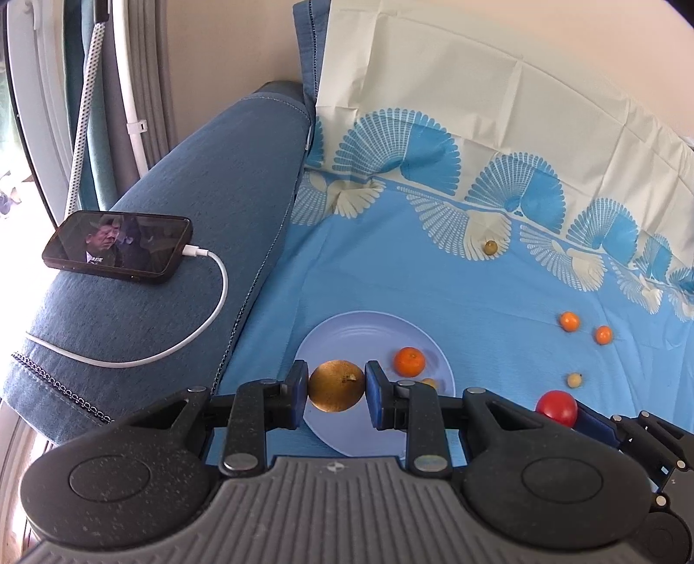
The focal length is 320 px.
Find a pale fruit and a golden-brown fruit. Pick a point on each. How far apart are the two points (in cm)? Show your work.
Pale fruit: at (575, 380), depth ≈ 38.3 cm
Golden-brown fruit: at (336, 385), depth ≈ 12.9 cm
Offset across the image ≈ 37.8 cm
Depth offset = 38.3 - 12.9 = 25.4 cm
Distance = √(offset across the image² + depth offset²) = √(37.8² + 25.4²) = 45.5 cm
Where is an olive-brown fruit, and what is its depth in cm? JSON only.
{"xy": [490, 247], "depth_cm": 55.0}
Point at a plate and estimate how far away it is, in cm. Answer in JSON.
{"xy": [377, 321], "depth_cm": 40.8}
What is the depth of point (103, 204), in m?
0.63
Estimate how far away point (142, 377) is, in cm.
19.9
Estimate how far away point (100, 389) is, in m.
0.17
